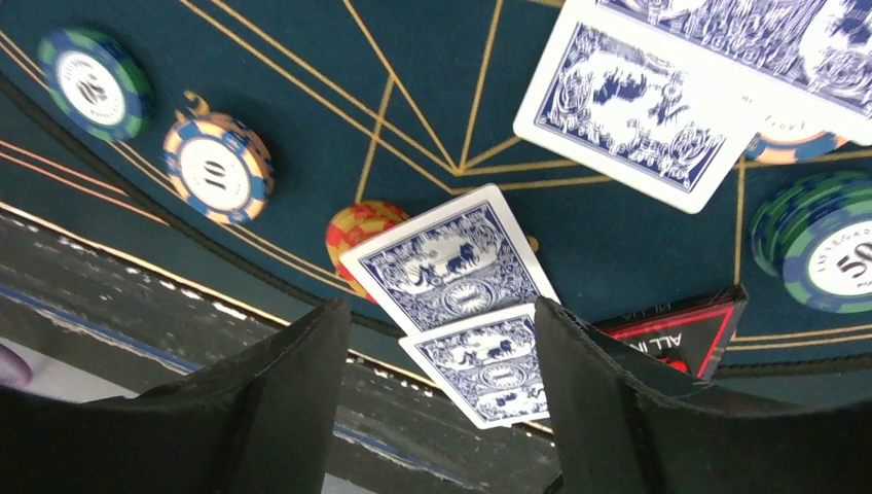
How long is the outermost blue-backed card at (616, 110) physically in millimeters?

63

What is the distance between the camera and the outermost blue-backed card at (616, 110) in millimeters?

133

